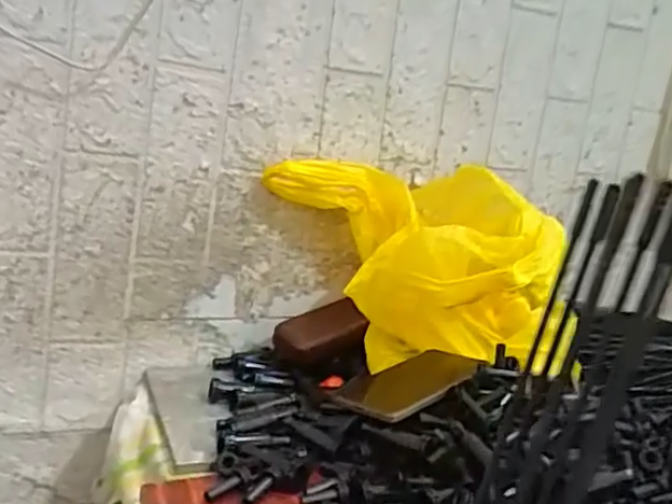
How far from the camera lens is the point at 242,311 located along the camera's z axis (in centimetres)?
77.8

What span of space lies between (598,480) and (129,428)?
0.438 m

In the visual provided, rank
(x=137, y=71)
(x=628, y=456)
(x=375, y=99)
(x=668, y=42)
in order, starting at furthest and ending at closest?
(x=668, y=42) > (x=375, y=99) > (x=137, y=71) > (x=628, y=456)

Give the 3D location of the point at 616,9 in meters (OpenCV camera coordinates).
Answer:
(0.352, -0.304, 0.825)

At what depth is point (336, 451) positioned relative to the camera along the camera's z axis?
1.904 feet

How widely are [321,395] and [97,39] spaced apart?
424 millimetres

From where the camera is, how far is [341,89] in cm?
75.2

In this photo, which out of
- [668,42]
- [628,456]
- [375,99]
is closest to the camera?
[628,456]

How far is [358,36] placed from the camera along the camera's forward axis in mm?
739

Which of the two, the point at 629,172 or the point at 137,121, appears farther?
the point at 629,172

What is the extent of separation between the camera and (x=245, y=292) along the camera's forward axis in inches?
30.41

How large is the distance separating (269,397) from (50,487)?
0.926 ft

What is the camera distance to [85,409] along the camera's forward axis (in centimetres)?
72.6

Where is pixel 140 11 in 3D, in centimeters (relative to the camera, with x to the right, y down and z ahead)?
(-19.5, -24.1, 65.8)

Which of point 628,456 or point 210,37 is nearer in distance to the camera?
point 628,456

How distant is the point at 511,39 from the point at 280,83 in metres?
0.284

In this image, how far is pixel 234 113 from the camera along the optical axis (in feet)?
2.353

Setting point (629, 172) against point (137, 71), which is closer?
point (137, 71)

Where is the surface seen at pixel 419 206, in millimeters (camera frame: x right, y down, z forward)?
(100, -55, 786)

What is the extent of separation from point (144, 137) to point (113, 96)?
0.051 m

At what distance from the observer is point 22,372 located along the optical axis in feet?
2.271

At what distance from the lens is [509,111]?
0.823m
